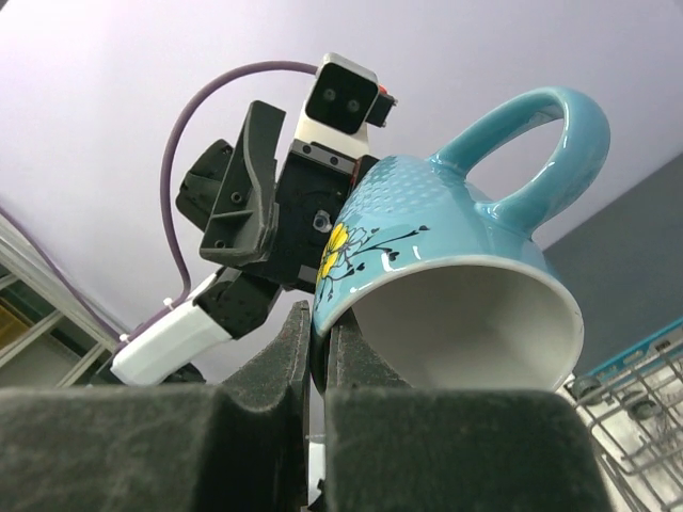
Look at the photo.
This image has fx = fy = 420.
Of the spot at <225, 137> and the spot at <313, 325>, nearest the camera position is the spot at <313, 325>.
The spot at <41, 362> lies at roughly 2213 millimetres from the camera.
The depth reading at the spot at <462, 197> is 131 millimetres.
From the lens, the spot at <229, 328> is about 395 millimetres away.
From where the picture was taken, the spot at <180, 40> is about 632 millimetres away.
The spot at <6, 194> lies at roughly 724 millimetres from the camera.
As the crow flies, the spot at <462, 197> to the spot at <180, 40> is 658 millimetres.
